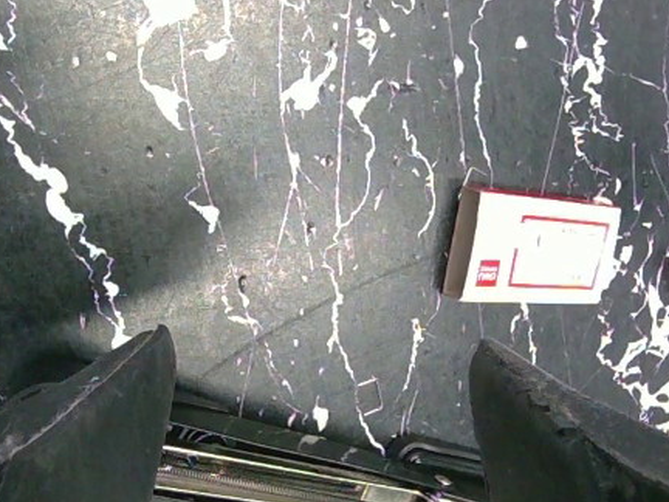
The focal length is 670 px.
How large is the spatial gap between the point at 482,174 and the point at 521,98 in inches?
1.18

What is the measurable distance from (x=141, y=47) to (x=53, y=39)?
0.022 m

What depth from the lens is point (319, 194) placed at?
0.213 metres

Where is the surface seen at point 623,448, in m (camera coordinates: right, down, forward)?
(0.036, 0.024, 0.082)

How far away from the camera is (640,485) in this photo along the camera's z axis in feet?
0.223

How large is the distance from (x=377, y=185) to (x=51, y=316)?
0.107 m

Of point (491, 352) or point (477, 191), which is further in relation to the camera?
point (477, 191)

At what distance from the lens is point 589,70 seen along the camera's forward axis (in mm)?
249

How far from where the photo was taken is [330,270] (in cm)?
22.1

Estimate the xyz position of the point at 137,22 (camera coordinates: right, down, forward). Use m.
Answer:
(-0.053, -0.061, 0.179)

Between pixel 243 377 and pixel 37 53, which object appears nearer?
pixel 37 53

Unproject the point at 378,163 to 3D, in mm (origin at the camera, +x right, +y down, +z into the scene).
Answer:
(14, -28, 220)

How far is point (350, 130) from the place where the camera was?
213 mm

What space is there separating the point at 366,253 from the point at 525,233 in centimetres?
5.9

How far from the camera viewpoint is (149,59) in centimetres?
18.2

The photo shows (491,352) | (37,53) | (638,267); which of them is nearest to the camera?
(491,352)

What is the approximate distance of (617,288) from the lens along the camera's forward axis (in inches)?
11.10

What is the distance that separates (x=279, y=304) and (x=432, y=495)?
8.4 cm

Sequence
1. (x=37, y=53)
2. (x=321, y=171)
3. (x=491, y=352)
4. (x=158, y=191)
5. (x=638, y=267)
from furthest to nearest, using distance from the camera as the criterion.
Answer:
(x=638, y=267) > (x=321, y=171) > (x=158, y=191) > (x=37, y=53) > (x=491, y=352)

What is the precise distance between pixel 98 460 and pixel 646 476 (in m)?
0.076

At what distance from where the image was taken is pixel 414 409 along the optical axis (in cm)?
25.0

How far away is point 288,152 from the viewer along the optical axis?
206 mm

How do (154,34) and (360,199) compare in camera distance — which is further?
(360,199)
